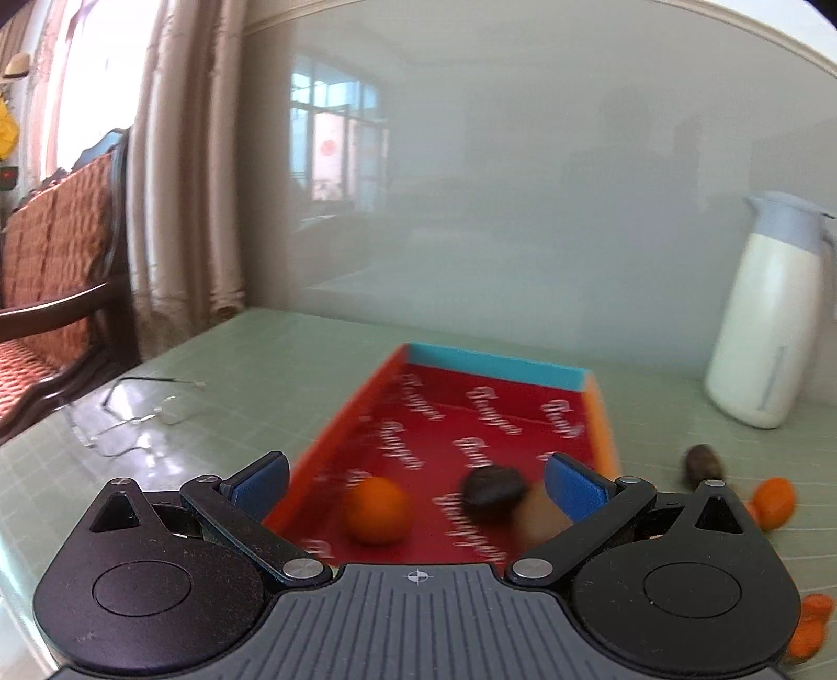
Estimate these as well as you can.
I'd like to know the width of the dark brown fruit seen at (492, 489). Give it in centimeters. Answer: I'd say 3.9 centimeters.
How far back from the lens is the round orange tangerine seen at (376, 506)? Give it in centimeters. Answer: Around 20.1 centimeters.
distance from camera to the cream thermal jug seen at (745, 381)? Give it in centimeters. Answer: 32.2 centimeters from the camera.
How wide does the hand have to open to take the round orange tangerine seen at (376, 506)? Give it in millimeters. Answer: I'd put it at 38 millimeters.
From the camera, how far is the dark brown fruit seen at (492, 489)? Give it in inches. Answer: Around 8.7 inches.
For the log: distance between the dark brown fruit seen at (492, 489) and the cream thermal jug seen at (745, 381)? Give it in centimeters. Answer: Around 34.0 centimeters, point to point.
